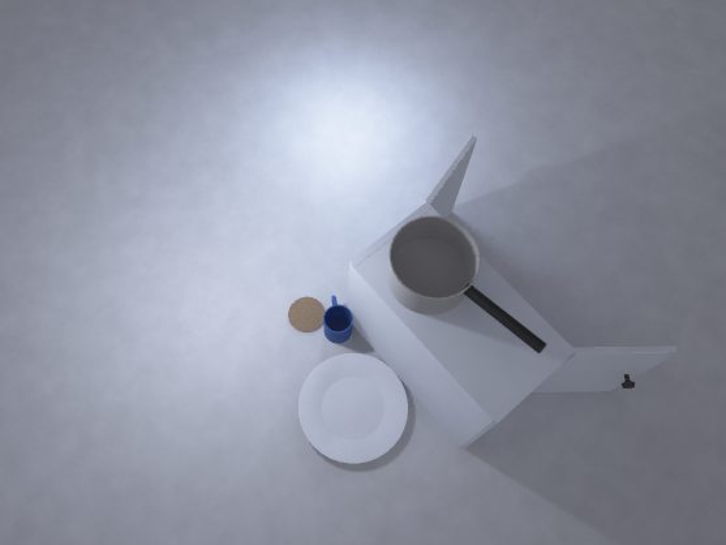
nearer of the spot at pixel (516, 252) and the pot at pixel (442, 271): The pot at pixel (442, 271)
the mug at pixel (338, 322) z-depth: 161 cm
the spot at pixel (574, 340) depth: 162 cm
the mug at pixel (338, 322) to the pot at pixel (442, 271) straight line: 40 cm
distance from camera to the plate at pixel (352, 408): 154 cm
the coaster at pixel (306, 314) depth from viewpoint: 162 cm
